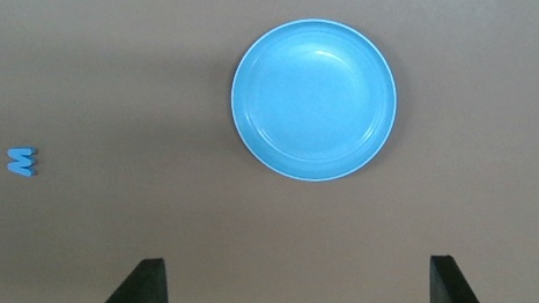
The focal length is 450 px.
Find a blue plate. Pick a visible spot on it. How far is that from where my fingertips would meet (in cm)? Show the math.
Where the fingertips would meet: pixel (299, 263), depth ≈ 16.4 cm
Blue plate: pixel (315, 86), depth ≈ 55.0 cm
Ahead = object depth - fingertip depth = 55.0 - 16.4 = 38.6 cm
Right of the fingertips ≈ -0.6 cm
Down from the fingertips ≈ -7.7 cm
Total distance = sqrt(ahead^2 + right^2 + down^2) = sqrt(38.6^2 + (-0.6)^2 + (-7.7)^2) = 39.4 cm
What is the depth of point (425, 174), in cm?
57.2
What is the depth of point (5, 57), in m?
0.559
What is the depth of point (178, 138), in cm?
57.3
